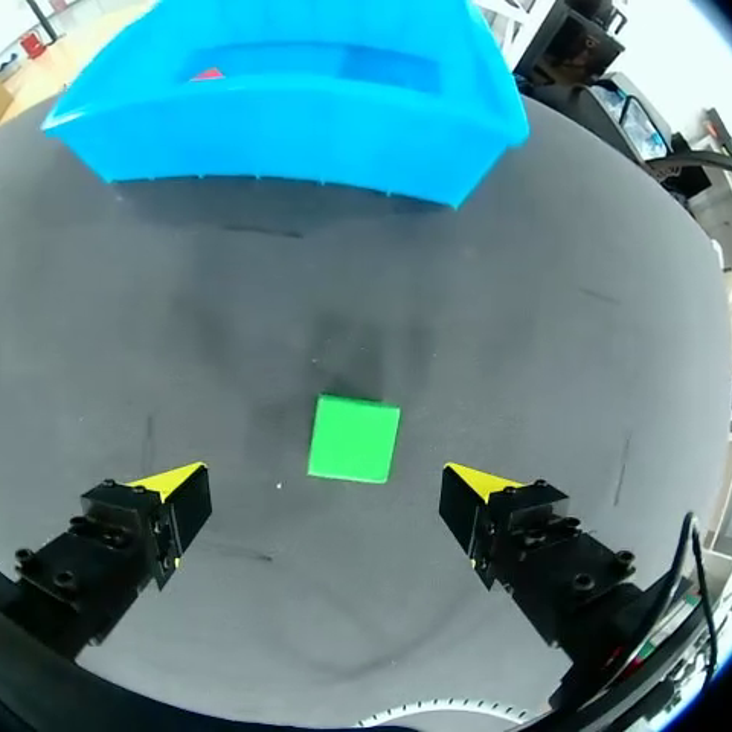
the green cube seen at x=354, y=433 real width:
1 inch
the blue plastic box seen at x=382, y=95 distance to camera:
3 inches
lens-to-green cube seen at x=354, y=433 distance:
4 inches
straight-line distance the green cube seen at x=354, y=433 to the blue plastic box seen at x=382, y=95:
5 inches
